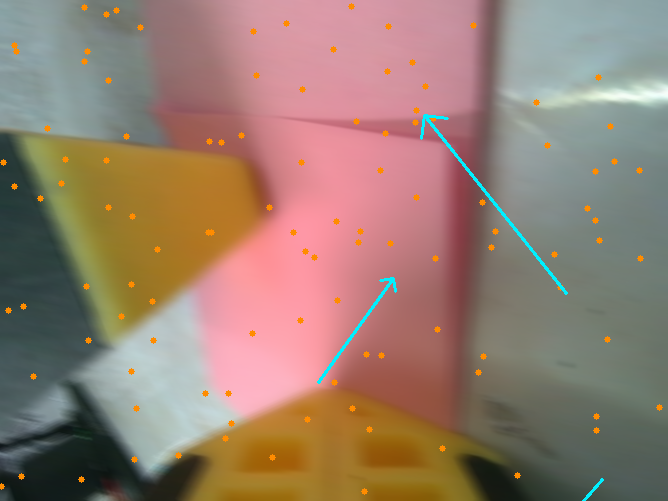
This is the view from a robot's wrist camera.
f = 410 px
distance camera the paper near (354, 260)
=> 7.5 cm
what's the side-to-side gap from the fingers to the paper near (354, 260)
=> right 0.3 cm
